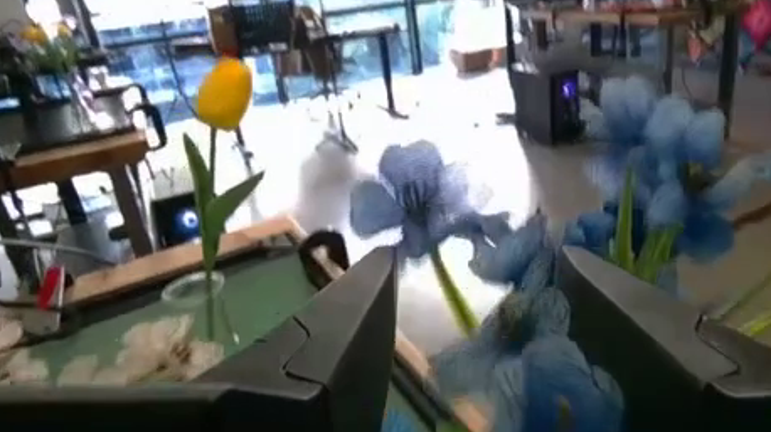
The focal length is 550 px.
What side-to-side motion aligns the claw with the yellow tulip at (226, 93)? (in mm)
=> 143 mm left.
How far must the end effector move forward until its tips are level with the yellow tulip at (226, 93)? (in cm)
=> 24.3 cm.
